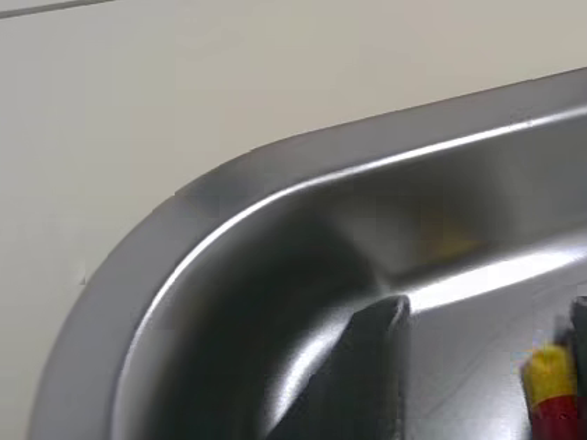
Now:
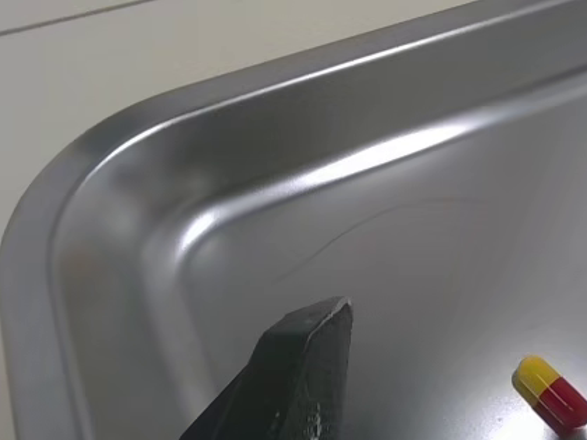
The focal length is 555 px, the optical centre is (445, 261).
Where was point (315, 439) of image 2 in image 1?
on the gripper
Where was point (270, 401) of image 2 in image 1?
on the gripper
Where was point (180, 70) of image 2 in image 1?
[288, 83]
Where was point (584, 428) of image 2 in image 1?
out of view
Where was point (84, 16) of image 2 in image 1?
out of view
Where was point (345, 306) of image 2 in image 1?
on the gripper
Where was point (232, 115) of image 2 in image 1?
[384, 194]
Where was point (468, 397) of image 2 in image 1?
out of view
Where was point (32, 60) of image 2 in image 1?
[96, 48]
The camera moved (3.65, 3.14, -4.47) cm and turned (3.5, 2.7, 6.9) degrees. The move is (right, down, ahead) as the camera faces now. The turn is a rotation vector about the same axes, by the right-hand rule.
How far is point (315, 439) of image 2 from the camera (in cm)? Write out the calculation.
In image 1: it moves with the camera, so can't triangulate
Estimated depth ≈ 7.8 cm
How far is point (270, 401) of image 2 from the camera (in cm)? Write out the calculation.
In image 1: it moves with the camera, so can't triangulate
Estimated depth ≈ 6.6 cm
